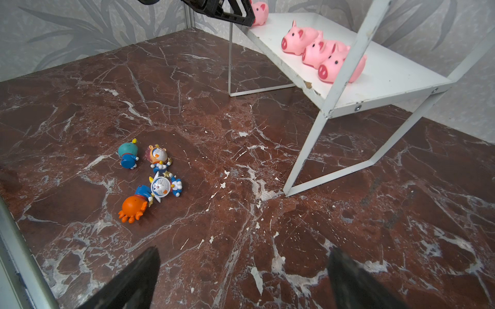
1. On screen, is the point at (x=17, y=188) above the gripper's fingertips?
Yes.
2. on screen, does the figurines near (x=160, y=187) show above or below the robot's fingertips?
Above.
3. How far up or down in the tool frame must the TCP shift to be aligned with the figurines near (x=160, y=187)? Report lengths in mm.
66 millimetres down.
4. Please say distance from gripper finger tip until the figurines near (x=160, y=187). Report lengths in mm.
Approx. 198 millimetres.
